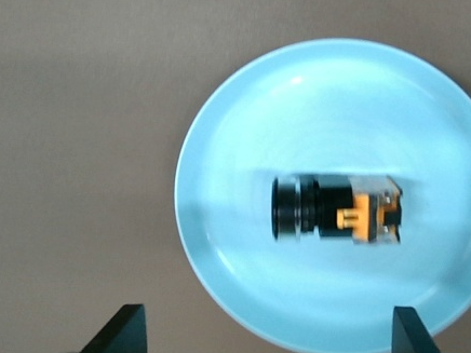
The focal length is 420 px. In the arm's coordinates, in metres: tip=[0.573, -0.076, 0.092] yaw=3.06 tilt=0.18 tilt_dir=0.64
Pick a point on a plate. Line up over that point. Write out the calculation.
Plate: at (271, 102)
Spot straight below the gripper: (298, 241)
Error right in the image ≈ -0.014 m
Error up in the image ≈ 0.084 m
Image right, in the arm's axes = (cos(yaw), sin(yaw)) = (cos(3.06), sin(3.06)) = (-0.997, 0.082)
Image up, in the arm's axes = (-sin(yaw), cos(yaw)) = (-0.082, -0.997)
Move = error right · image right + error up · image up = -0.014 · (-0.997, 0.082) + 0.084 · (-0.082, -0.997) = (0.007, -0.085) m
Target = tip + move = (0.573, -0.076) + (0.007, -0.085) = (0.580, -0.161) m
Length of the move = √(0.007² + (-0.085)²) = 0.085 m
Lined up already (within 0.02 m)? 0.085 ≥ 0.02, so no
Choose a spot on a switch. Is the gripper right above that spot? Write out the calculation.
Switch: at (337, 211)
Spot straight below the gripper: (298, 241)
Error right in the image ≈ 0.025 m
Error up in the image ≈ 0.031 m
Image right, in the arm's axes = (cos(yaw), sin(yaw)) = (cos(3.06), sin(3.06)) = (-0.997, 0.082)
Image up, in the arm's axes = (-sin(yaw), cos(yaw)) = (-0.082, -0.997)
Move = error right · image right + error up · image up = 0.025 · (-0.997, 0.082) + 0.031 · (-0.082, -0.997) = (-0.027, -0.029) m
Target = tip + move = (0.573, -0.076) + (-0.027, -0.029) = (0.546, -0.105) m
Length of the move = √((-0.027)² + (-0.029)²) = 0.040 m
Lined up (within 0.02 m)? 0.040 ≥ 0.02, so no
